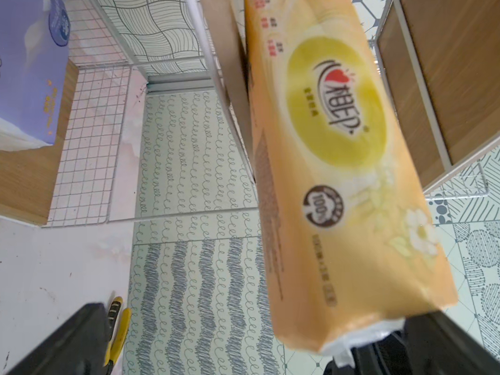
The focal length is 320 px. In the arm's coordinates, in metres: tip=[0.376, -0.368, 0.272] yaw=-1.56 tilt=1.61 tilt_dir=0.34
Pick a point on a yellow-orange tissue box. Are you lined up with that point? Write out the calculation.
Yellow-orange tissue box: pixel (337, 158)
Where the gripper would land if it went straight down: left of the picture
Offset right in the picture ~ -0.043 m (measured in the arm's xy plane; from this camera angle, the point appears right of the landing spot)
Offset up in the picture ~ -0.002 m
Picture right, in the arm's axes = (cos(yaw), sin(yaw)) = (cos(-1.56), sin(-1.56)) = (0.011, -1.000)
Picture up, in the arm's axes = (-sin(yaw), cos(yaw)) = (1.000, 0.011)
Move = offset right * picture right + offset up * picture up = -0.043 * (0.011, -1.000) + (-0.002) * (1.000, 0.011) = (-0.002, 0.043) m
Goal = tip + move = (0.376, -0.368) + (-0.002, 0.043) = (0.374, -0.325) m
Length of the move = sqrt((-0.002)**2 + 0.043**2) = 0.043 m
Lined up (within 0.02 m)? 0.043 >= 0.02, so no
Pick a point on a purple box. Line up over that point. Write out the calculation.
Purple box: pixel (2, 48)
Where the gripper would land if it went straight down: left of the picture
Offset right in the picture ~ -0.118 m (measured in the arm's xy plane; from this camera angle, the point appears right of the landing spot)
Offset up in the picture ~ 0.142 m
Picture right, in the arm's axes = (cos(yaw), sin(yaw)) = (cos(-1.56), sin(-1.56)) = (0.011, -1.000)
Picture up, in the arm's axes = (-sin(yaw), cos(yaw)) = (1.000, 0.011)
Move = offset right * picture right + offset up * picture up = -0.118 * (0.011, -1.000) + 0.142 * (1.000, 0.011) = (0.141, 0.120) m
Goal = tip + move = (0.376, -0.368) + (0.141, 0.120) = (0.517, -0.248) m
Length of the move = sqrt(0.141**2 + 0.120**2) = 0.185 m
Lined up to begin with (within 0.02 m)? 0.185 >= 0.02, so no
